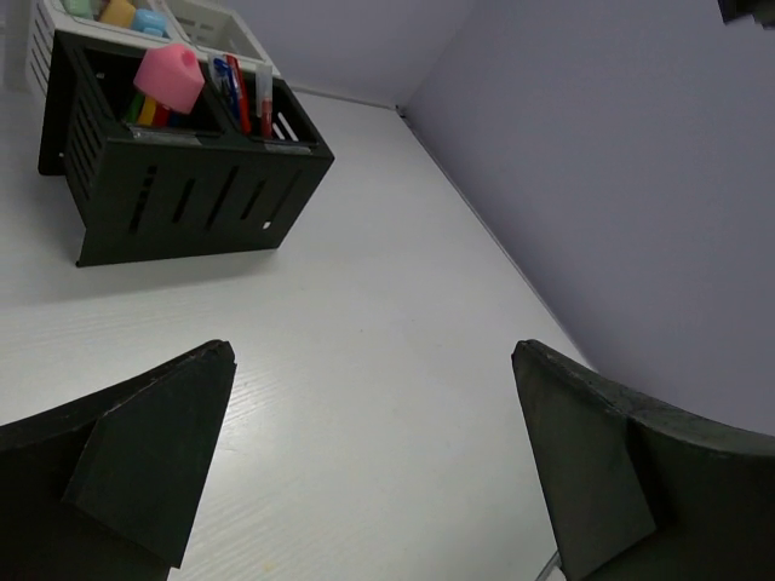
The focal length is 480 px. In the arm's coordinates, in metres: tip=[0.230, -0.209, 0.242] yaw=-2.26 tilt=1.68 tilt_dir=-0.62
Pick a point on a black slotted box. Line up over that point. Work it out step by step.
Black slotted box: at (195, 188)
Going straight down, the gripper lands at: (177, 559)
Offset right in the picture ≈ -0.081 m, ignoring height (the point only appears right of the landing spot because of the viewpoint)
Offset up in the picture ≈ 0.220 m
Picture right, in the arm's axes = (cos(yaw), sin(yaw)) = (cos(-2.26), sin(-2.26)) = (-0.636, -0.772)
Picture up, in the arm's axes = (-sin(yaw), cos(yaw)) = (0.772, -0.636)
Move = offset right × picture right + offset up × picture up = -0.081 × (-0.636, -0.772) + 0.220 × (0.772, -0.636) = (0.221, -0.077) m
New position = tip + move = (0.230, -0.209) + (0.221, -0.077) = (0.451, -0.286) m
Distance to move = √(0.221² + (-0.077)²) = 0.234 m
Lined up already (within 0.02 m)? 0.234 ≥ 0.02, so no
